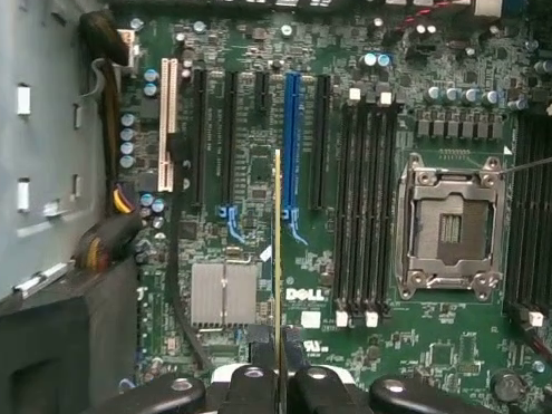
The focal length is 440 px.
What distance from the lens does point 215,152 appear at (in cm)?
29.8

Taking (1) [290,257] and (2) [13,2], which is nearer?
(2) [13,2]

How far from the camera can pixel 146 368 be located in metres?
0.305

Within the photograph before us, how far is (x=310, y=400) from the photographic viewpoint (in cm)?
9.7

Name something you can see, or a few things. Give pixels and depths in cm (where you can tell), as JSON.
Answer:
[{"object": "green motherboard", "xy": [250, 146], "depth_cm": 30.0}, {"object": "empty CPU socket", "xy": [448, 225], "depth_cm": 31.7}, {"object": "ram", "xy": [277, 258]}]

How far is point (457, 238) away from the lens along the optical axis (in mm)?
319

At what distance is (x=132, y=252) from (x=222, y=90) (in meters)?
0.123

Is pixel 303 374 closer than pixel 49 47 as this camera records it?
Yes

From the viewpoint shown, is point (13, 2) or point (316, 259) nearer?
point (13, 2)

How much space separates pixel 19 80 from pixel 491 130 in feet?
0.944

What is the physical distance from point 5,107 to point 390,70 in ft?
0.789

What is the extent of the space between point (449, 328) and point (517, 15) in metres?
0.226

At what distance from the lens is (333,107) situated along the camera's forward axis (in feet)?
0.991

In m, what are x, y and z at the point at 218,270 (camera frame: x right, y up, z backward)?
(-0.040, -0.043, -0.298)

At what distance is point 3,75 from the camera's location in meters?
0.153

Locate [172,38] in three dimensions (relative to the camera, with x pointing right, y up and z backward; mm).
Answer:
(-70, 113, -288)

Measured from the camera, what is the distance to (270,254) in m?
0.309

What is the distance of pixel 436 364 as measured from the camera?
32.8 centimetres
